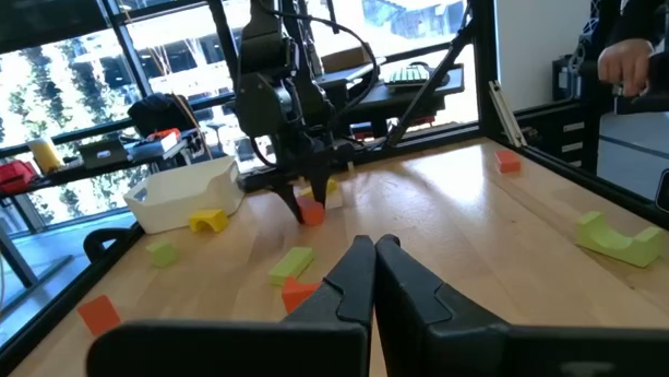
**Question:** What's the camera depth reading for point <576, 345> in cm? Answer in a sentence.
**Answer:** The distance between the lens and point <576, 345> is 3cm.

**Question:** Distance of point <402, 334> from the lens in cm? Answer in a sentence.
**Answer:** The scene depth at point <402, 334> is 7cm.

**Question:** How far apart are point <25, 183> and point <473, 192> in real space, point to point in cm? Answer in a sentence.
**Answer:** A string stretched from point <25, 183> to point <473, 192> would measure 257cm.

**Question:** Can you tell how far point <473, 192> is from the camera in cm? Answer in a sentence.
**Answer:** The camera is separated from point <473, 192> by 54cm.

**Question:** How much distance lies between point <402, 334> and point <80, 37>, point to point in cm? Answer in a sentence.
**Answer:** Point <402, 334> and point <80, 37> sit about 399cm from each other.

